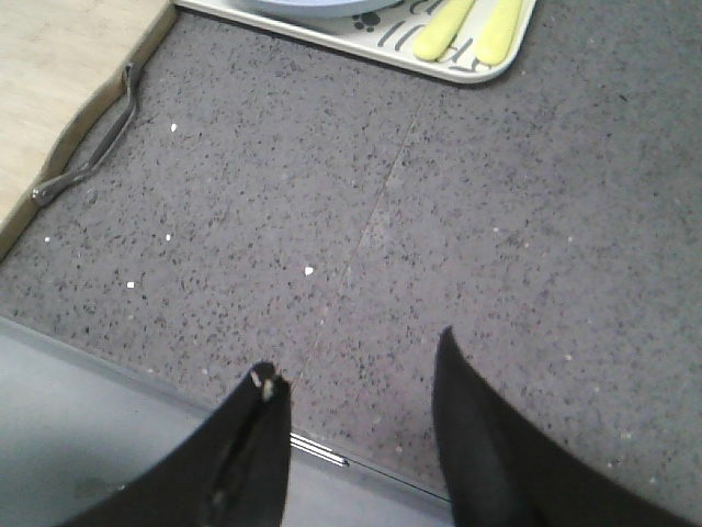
Measured from the fingertips, the wooden cutting board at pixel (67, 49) is 36 cm away.
